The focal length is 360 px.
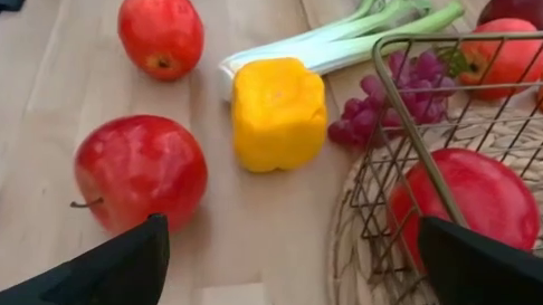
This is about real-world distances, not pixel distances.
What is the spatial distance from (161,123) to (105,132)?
0.033 m

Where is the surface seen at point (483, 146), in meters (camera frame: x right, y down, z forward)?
(0.189, -0.005, 0.324)

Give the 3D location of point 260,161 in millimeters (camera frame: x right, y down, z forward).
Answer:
(-8, 7, 262)

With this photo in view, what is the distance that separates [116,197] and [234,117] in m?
0.095

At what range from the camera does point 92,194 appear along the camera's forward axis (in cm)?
20.9

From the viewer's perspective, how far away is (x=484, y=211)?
0.630ft

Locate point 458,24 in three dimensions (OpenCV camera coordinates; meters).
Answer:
(0.234, -0.160, 0.460)

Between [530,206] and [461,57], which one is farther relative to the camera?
[461,57]

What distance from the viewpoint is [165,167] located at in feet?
0.699

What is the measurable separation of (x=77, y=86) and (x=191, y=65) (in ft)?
0.347

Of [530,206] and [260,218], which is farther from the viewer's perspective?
[260,218]

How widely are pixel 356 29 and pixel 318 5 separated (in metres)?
0.097

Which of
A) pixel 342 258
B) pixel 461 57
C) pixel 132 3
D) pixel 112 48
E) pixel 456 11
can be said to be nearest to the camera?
pixel 342 258

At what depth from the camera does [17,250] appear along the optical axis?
23.2 cm

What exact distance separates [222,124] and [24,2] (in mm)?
275

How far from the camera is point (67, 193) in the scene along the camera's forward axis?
26.2cm

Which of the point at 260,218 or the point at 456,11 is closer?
the point at 260,218

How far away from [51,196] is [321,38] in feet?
0.875

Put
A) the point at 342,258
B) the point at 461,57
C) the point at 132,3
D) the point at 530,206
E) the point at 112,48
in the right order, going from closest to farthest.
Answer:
the point at 530,206 → the point at 342,258 → the point at 132,3 → the point at 461,57 → the point at 112,48

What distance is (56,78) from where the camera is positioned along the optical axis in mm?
330

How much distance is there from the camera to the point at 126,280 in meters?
0.076

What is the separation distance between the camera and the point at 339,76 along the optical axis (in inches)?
14.65

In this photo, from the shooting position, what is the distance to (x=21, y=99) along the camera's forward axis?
310 millimetres
